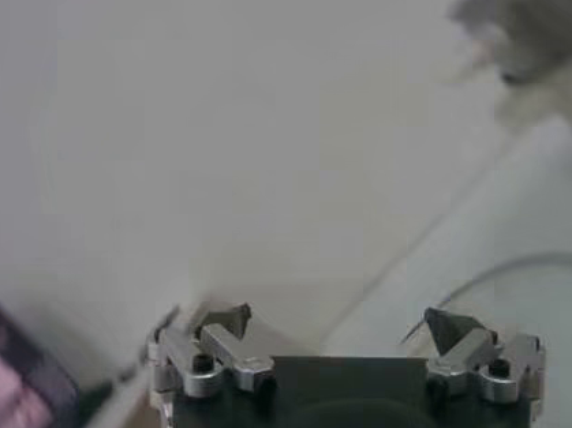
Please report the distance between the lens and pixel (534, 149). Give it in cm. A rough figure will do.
59

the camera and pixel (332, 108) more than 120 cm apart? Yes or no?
No

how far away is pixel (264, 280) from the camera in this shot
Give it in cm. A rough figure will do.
75

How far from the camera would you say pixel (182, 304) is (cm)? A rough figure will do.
70

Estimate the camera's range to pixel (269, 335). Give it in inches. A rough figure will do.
30

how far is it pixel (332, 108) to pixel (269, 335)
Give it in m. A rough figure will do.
0.39

